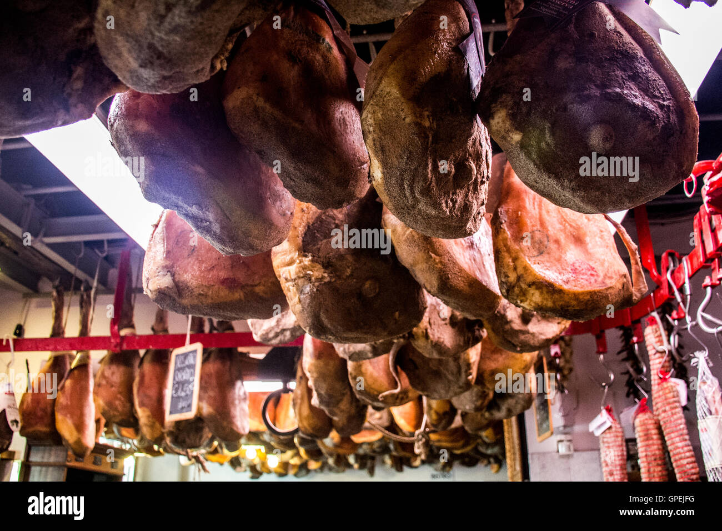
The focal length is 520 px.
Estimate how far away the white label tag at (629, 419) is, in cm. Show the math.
Edge pixels: (630, 405), (627, 438)
True size ~ 23.2 cm
Size in pixels = sqrt((630 - 627)**2 + (438 - 405)**2) = 33 px
Depth = focal length * true size / size in pixels = 520 * 23.2 / 33 = 365.6 cm
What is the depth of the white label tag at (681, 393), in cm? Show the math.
Edge pixels: (671, 377), (685, 406)
True size ~ 16.4 cm
Size in pixels = sqrt((685 - 671)**2 + (406 - 377)**2) = 32 px
Depth = focal length * true size / size in pixels = 520 * 16.4 / 32 = 266.5 cm
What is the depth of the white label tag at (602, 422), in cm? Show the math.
Edge pixels: (609, 412), (590, 432)
True size ~ 18.1 cm
Size in pixels = sqrt((609 - 590)**2 + (432 - 412)**2) = 28 px
Depth = focal length * true size / size in pixels = 520 * 18.1 / 28 = 336.1 cm
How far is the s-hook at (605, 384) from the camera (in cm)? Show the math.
Edge pixels: (600, 353), (603, 408)
True size ~ 38.1 cm
Size in pixels = sqrt((603 - 600)**2 + (408 - 353)**2) = 55 px
Depth = focal length * true size / size in pixels = 520 * 38.1 / 55 = 360.2 cm
